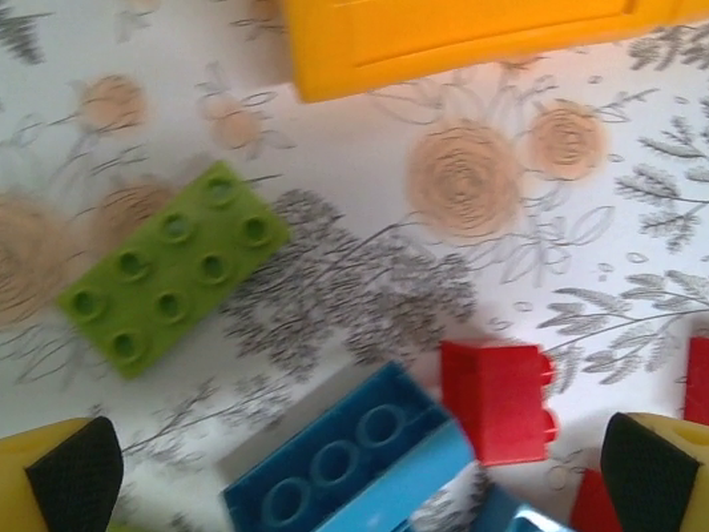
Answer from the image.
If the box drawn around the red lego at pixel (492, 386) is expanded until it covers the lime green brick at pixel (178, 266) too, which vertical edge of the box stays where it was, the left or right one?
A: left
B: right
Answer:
B: right
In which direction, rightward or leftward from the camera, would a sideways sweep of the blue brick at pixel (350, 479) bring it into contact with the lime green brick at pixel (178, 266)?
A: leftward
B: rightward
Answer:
A: leftward
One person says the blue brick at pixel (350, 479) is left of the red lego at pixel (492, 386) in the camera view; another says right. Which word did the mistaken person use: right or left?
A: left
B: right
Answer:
B: right
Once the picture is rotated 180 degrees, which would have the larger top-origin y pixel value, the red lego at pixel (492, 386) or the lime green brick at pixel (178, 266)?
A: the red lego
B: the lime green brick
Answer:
B: the lime green brick
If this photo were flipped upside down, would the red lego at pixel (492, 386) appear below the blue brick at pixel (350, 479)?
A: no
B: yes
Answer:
B: yes
